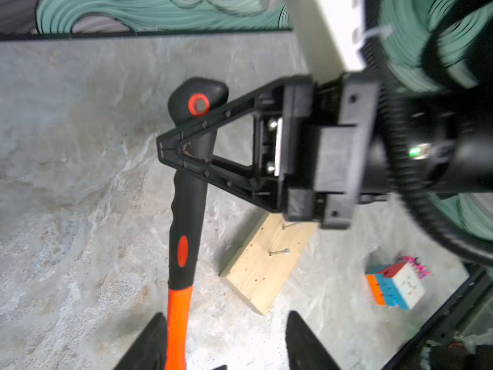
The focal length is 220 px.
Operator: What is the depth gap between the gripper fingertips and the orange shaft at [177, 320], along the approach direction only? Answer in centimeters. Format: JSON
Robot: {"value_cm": 4.9}
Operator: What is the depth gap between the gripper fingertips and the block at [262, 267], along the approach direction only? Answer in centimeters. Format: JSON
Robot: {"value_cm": 18.0}
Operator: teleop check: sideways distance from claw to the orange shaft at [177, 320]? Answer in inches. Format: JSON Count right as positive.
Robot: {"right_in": -1.5}
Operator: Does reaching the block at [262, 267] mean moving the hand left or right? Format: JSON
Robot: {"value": "right"}
